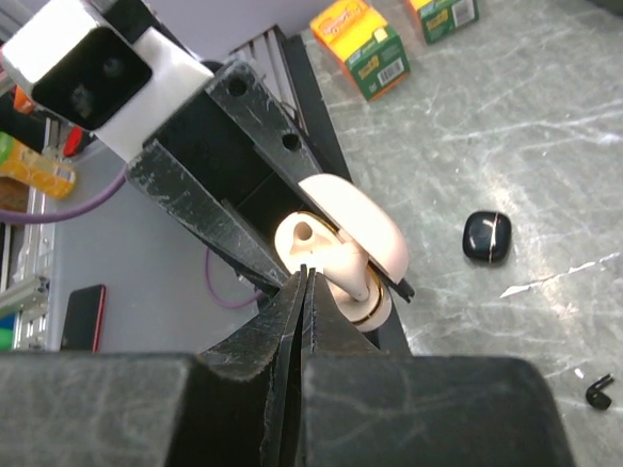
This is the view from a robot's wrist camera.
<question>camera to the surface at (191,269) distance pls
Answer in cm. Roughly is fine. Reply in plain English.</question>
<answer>From the lens, the surface at (191,269) is about 59cm away.</answer>
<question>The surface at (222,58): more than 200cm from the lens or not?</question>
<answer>no</answer>
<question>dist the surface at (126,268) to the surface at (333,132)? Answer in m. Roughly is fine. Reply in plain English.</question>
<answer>The estimated distance from the surface at (333,132) to the surface at (126,268) is 0.37m.</answer>
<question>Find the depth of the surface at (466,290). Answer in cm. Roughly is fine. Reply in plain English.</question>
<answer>The camera is separated from the surface at (466,290) by 42cm.</answer>
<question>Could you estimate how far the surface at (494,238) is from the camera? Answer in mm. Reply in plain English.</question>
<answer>The depth of the surface at (494,238) is 405mm.</answer>
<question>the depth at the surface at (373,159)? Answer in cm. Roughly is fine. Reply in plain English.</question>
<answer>From the viewpoint of this photo, the surface at (373,159) is 53cm away.</answer>
